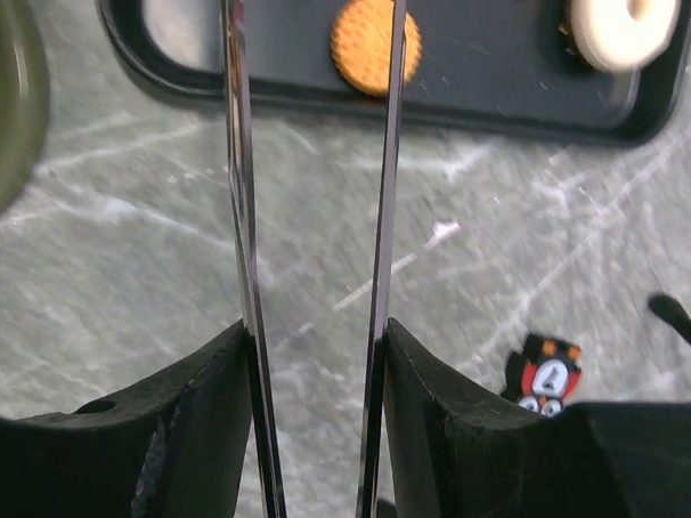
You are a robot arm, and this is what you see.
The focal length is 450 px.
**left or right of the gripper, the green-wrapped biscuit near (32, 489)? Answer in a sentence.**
This image doesn't seem to have a green-wrapped biscuit in it.

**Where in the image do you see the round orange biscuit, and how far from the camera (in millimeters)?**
(377, 47), 234 millimeters

